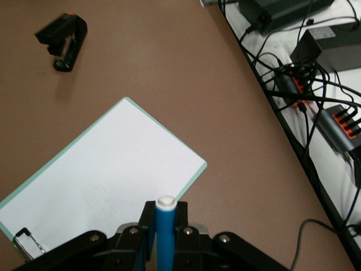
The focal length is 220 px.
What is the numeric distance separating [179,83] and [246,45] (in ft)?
0.683

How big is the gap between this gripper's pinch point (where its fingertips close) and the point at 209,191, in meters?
0.238

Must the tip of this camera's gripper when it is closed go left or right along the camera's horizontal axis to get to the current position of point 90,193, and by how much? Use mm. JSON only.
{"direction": "left", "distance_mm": 147}

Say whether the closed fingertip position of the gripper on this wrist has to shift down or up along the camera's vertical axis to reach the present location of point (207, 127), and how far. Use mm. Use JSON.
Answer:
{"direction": "up", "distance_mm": 78}

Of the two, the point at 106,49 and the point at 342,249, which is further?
the point at 106,49

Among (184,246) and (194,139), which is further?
(194,139)

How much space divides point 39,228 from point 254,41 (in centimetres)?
59.8

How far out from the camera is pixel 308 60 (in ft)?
1.453

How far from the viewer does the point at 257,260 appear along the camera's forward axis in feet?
0.312

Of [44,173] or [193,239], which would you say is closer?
[193,239]

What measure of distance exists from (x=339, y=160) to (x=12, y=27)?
0.789m

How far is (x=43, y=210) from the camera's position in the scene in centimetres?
36.0

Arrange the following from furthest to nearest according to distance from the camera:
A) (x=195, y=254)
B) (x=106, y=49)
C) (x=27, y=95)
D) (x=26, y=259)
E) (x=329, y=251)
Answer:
(x=106, y=49)
(x=27, y=95)
(x=329, y=251)
(x=26, y=259)
(x=195, y=254)

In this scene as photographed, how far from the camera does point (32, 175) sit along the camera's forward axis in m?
0.383

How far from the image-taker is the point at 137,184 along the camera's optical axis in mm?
386

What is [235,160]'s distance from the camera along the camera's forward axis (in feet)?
1.367

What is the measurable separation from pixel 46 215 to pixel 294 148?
47.2cm

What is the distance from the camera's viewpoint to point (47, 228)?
35.0 cm

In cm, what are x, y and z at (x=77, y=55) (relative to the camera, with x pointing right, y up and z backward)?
(-23.7, 18.5, -49.3)

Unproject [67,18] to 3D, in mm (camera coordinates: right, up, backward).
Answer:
(-242, 248, -457)

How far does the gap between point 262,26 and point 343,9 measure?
272mm

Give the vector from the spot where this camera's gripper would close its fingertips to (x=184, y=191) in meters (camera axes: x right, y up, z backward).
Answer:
(0.015, -0.038, -0.222)

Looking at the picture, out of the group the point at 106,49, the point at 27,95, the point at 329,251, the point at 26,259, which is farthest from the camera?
the point at 106,49

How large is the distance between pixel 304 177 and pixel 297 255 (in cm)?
13.6

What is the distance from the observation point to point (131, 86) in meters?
0.470

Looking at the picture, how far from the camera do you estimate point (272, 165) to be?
417mm

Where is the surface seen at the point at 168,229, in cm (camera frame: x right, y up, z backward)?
(-0.9, -6.3, -14.7)
